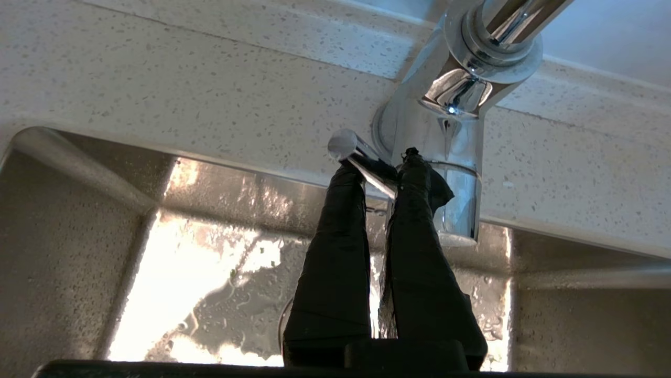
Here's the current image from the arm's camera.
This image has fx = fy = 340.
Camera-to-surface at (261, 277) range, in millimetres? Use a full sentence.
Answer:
The surface at (261, 277) lies at roughly 404 mm from the camera.
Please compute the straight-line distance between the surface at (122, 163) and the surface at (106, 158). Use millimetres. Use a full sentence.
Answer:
In the real scene, the surface at (122, 163) and the surface at (106, 158) are separated by 11 mm, point to point.
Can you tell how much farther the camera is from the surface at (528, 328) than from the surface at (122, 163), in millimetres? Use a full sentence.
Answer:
Taking the surface at (122, 163) as the reference, the surface at (528, 328) is farther away by 140 mm.
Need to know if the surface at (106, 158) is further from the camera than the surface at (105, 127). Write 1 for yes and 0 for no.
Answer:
1
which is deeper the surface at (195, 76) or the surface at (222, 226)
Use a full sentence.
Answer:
Measured from the camera, the farther of the surface at (195, 76) and the surface at (222, 226) is the surface at (222, 226).
